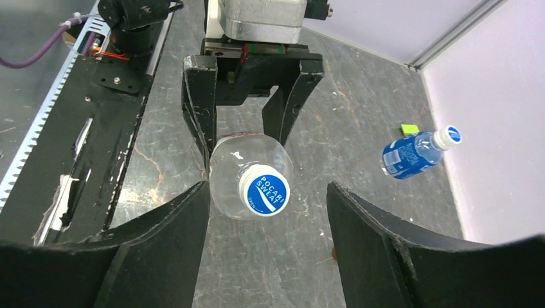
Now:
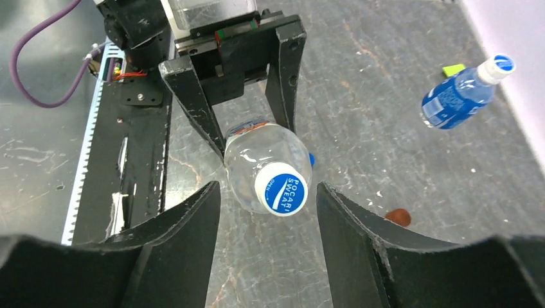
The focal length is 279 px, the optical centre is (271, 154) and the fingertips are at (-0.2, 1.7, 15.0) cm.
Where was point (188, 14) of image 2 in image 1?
[241, 27]
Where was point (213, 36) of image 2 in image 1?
[242, 47]
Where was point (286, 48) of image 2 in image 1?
[303, 80]
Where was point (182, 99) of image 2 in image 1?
[192, 94]
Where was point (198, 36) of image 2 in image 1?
[228, 42]
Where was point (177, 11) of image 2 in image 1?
[231, 20]
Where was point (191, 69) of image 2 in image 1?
[215, 71]
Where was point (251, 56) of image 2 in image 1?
[267, 75]
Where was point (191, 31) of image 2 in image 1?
[224, 36]
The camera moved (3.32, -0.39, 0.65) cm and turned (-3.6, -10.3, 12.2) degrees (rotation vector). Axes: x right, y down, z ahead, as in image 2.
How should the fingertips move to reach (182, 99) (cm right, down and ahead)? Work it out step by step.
In image 1: (192, 94)
Lens distortion: small
Corrected for the turn = (192, 94) rotated by (3.6, 10.3, -12.2) degrees = (231, 91)
Shift in x = 231 - 182 = 49 px
Pixels from centre = 231 - 271 = -40 px
Depth = (focal length * move right - pixels from centre * move ahead) / shift = (279 * 3.32 - (-40) * 0.65) / 49 = (926.28 - (-26)) / 49 = 952.28 / 49 = 19.4 cm
Right of the camera = (x - centre x) * depth / focal length = (182 - 271) * 19.4 / 279 = -6.2 cm
Down from the camera = (y - centre y) * depth / focal length = (99 - 154) * 19.4 / 279 = -3.8 cm
From the fingertips = (right, down, depth) - fingertips = (-6.2, -3.8, 19.4) - (-0.2, 1.7, 15.0) = (-6.0, -5.5, 4.4) cm
If I closed now, would that point be between the fingertips? no
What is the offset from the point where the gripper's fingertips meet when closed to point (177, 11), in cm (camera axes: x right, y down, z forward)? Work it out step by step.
In image 1: (231, 20)
Lens distortion: small
Corrected for the turn = (231, 20) rotated by (3.6, 10.3, -12.2) degrees = (251, 7)
Shift in x = 251 - 177 = 74 px
Pixels from centre = 251 - 271 = -20 px
Depth = (focal length * move right - pixels from centre * move ahead) / shift = (279 * 3.32 - (-20) * 0.65) / 74 = (926.28 - (-13)) / 74 = 939.28 / 74 = 12.7 cm
Right of the camera = (x - centre x) * depth / focal length = (177 - 271) * 12.7 / 279 = -4.3 cm
Down from the camera = (y - centre y) * depth / focal length = (11 - 154) * 12.7 / 279 = -6.5 cm
From the fingertips = (right, down, depth) - fingertips = (-4.3, -6.5, 12.7) - (-0.2, 1.7, 15.0) = (-4.1, -8.2, -2.3) cm
If I closed now, would that point be between the fingertips? no
